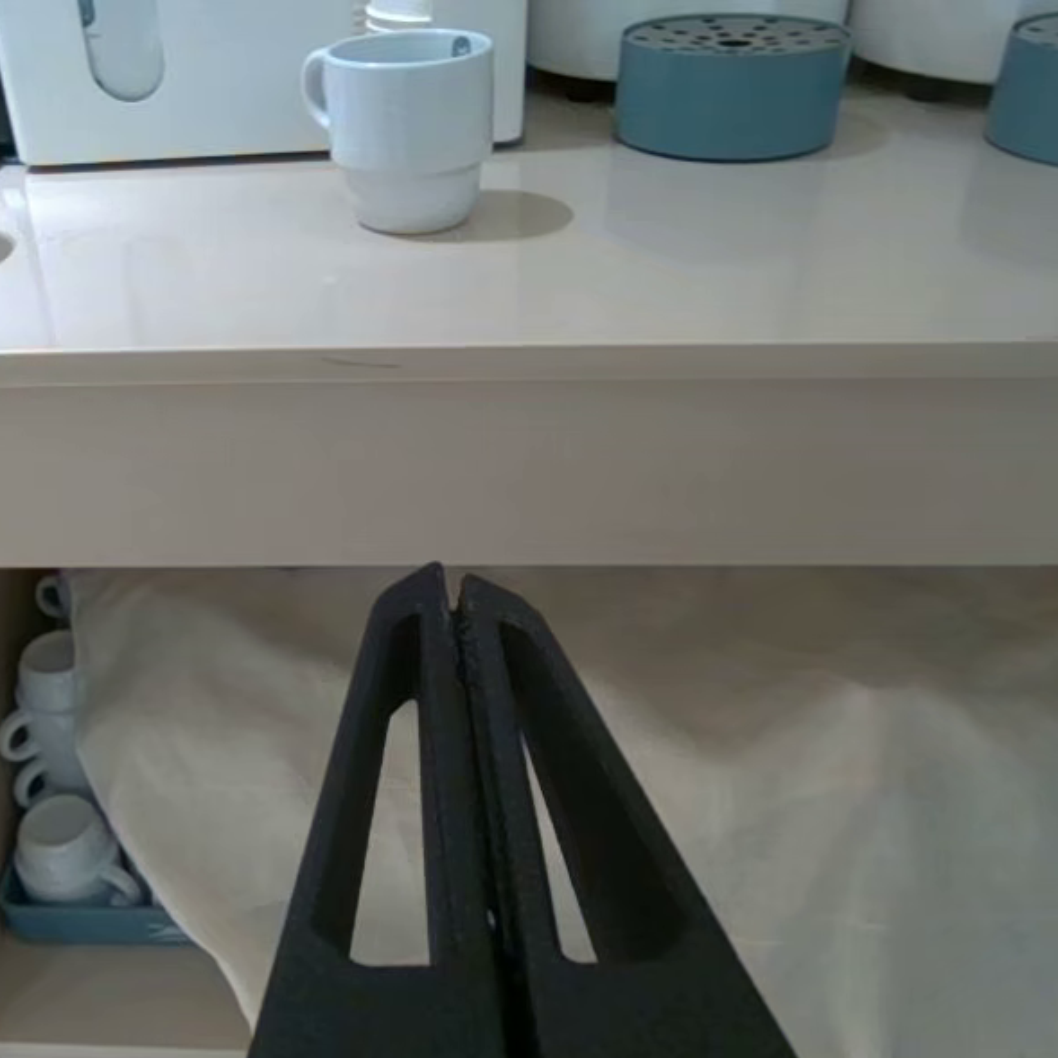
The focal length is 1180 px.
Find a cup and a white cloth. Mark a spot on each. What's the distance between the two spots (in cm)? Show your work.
Cup: at (401, 83), depth: about 49.5 cm
White cloth: at (890, 724), depth: about 69.0 cm
Difference across the image: about 40.9 cm
Depth difference = 69.0 - 49.5 = 19.5 cm
Distance = sqrt(difference across the image^2 + depth difference^2) = sqrt(40.9^2 + 19.5^2) = 45.3 cm
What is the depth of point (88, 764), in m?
0.773
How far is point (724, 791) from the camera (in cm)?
70.8
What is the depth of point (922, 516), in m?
0.484
